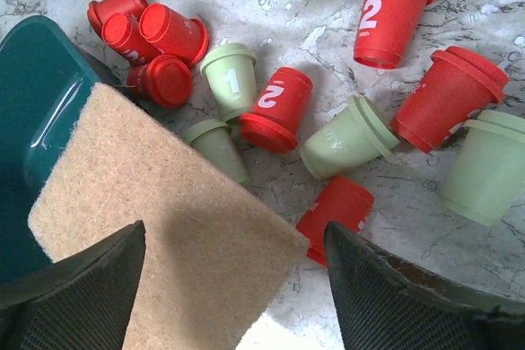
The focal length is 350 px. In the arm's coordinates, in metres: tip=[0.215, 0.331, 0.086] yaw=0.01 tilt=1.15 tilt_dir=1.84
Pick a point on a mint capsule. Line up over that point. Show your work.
Mint capsule: at (345, 138)
Going straight down, the gripper lands at: (226, 233)
Gap right in the image ≈ 0.043 m
Gap up in the image ≈ 0.047 m
Image right, in the arm's axes = (cos(yaw), sin(yaw)) = (cos(0.01), sin(0.01)) = (1.000, 0.010)
Image up, in the arm's axes = (-sin(yaw), cos(yaw)) = (-0.010, 1.000)
Move = gap right * image right + gap up * image up = 0.043 * (1.000, 0.010) + 0.047 * (-0.010, 1.000) = (0.043, 0.047) m
Target = tip + move = (0.215, 0.331) + (0.043, 0.047) = (0.258, 0.378) m
Distance to move = sqrt(0.043^2 + 0.047^2) = 0.064 m
Lined up to begin with (within 0.02 m)? 0.064 >= 0.02, so no
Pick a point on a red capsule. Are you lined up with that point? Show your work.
Red capsule: at (278, 108)
Going straight down, the gripper lands at: (226, 233)
Gap right in the image ≈ 0.009 m
Gap up in the image ≈ 0.070 m
Image right, in the arm's axes = (cos(yaw), sin(yaw)) = (cos(0.01), sin(0.01)) = (1.000, 0.010)
Image up, in the arm's axes = (-sin(yaw), cos(yaw)) = (-0.010, 1.000)
Move = gap right * image right + gap up * image up = 0.009 * (1.000, 0.010) + 0.070 * (-0.010, 1.000) = (0.008, 0.070) m
Target = tip + move = (0.215, 0.331) + (0.008, 0.070) = (0.223, 0.401) m
Distance to move = sqrt(0.008^2 + 0.070^2) = 0.070 m
Lined up (within 0.02 m)? 0.070 >= 0.02, so no
